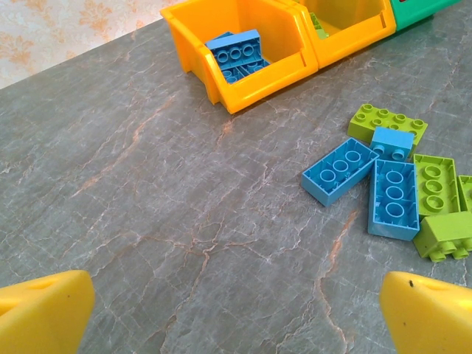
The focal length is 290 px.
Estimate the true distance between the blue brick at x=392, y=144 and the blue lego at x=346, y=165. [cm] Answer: I'd say 4.2cm.
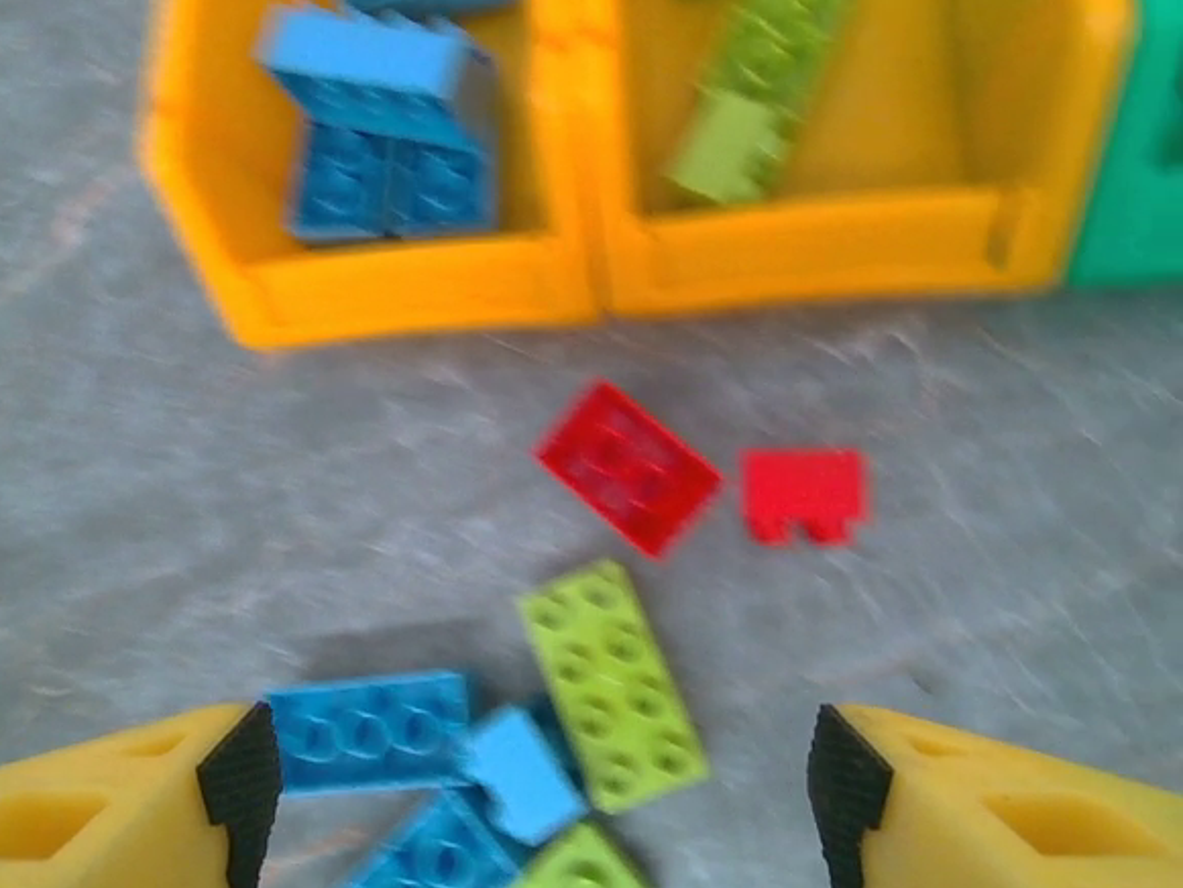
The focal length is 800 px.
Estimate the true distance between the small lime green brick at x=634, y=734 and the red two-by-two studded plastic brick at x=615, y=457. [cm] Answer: I'd say 7.8cm.
